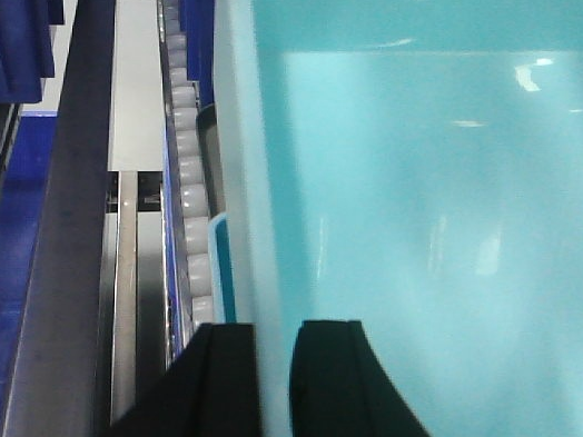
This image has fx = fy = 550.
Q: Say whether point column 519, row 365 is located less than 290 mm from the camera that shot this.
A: Yes
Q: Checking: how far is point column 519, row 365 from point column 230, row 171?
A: 131 mm
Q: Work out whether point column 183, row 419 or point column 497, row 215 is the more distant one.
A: Point column 497, row 215
